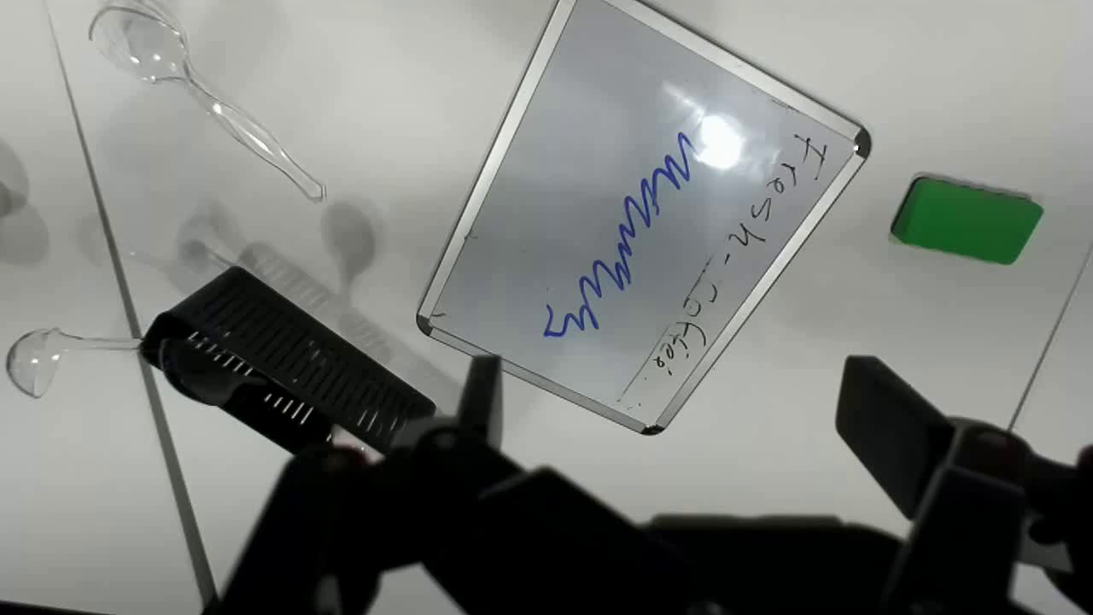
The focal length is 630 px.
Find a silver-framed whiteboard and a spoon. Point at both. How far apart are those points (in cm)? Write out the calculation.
Silver-framed whiteboard: pixel (669, 167), depth: about 54.5 cm
Spoon: pixel (134, 31), depth: about 53.7 cm
Difference in the image plane: about 47.4 cm
Depth difference = 54.5 - 53.7 = 0.8 cm
Total distance = sqrt(difference in the image plane^2 + depth difference^2) = sqrt(47.4^2 + 0.8^2) = 47.4 cm
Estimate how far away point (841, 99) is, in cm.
51.1
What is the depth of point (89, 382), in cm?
71.4
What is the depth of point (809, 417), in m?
0.650
